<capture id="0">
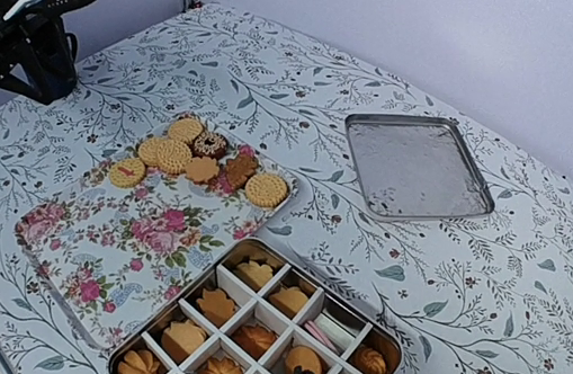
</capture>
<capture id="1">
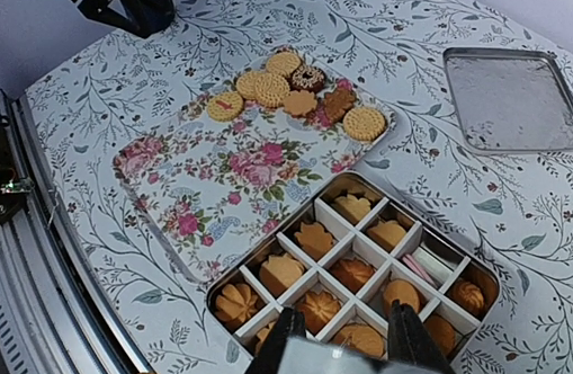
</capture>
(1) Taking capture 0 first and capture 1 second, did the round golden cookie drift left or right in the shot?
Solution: Right
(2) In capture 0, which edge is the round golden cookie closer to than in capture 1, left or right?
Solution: Left
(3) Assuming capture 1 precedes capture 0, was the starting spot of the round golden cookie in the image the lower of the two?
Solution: No
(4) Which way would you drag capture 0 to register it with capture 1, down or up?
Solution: Up
